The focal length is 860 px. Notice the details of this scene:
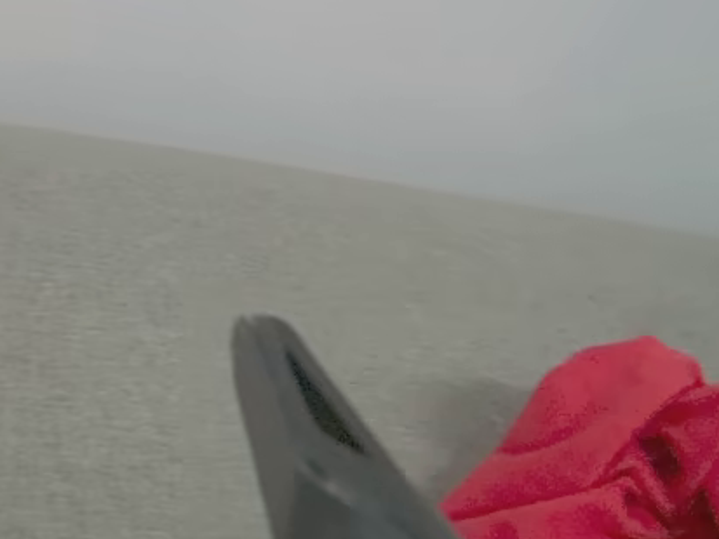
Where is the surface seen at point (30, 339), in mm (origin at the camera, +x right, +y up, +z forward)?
(-120, -28, 306)

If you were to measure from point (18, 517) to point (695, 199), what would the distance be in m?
0.69

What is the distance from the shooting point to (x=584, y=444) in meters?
0.30

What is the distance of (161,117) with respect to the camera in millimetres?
605

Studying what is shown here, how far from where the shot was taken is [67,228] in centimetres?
35.9

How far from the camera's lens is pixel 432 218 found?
455 millimetres

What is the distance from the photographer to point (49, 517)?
260 mm

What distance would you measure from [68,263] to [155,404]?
0.08 meters

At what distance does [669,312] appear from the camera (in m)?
0.46

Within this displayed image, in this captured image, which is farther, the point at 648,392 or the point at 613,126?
the point at 613,126

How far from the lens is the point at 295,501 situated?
87 mm

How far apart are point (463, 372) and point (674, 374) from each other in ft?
0.26

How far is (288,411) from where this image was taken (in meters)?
0.09

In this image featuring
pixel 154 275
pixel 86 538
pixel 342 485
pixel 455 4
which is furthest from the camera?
pixel 455 4

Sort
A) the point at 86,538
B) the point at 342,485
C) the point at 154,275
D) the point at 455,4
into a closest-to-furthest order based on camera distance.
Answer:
the point at 342,485 < the point at 86,538 < the point at 154,275 < the point at 455,4

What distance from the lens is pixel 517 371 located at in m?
0.38

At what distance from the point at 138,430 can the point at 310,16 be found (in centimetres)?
37.8

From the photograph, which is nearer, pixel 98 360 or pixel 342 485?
pixel 342 485

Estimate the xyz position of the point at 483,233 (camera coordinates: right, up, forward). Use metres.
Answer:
(0.056, 0.018, 0.457)

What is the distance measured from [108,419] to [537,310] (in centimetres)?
20.5

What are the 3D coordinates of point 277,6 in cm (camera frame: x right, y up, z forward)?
(-5.2, 17.6, 58.1)

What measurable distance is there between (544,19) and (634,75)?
9.6 centimetres

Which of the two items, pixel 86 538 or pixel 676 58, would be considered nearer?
pixel 86 538
